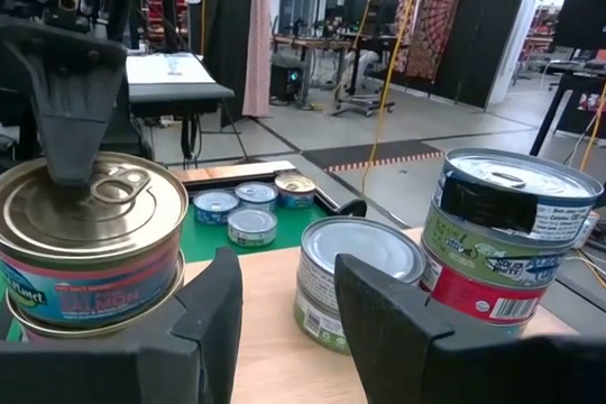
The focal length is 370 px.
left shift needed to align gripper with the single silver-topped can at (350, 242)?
Nope

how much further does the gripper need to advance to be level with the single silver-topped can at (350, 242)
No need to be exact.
5 inches from the fingertips.

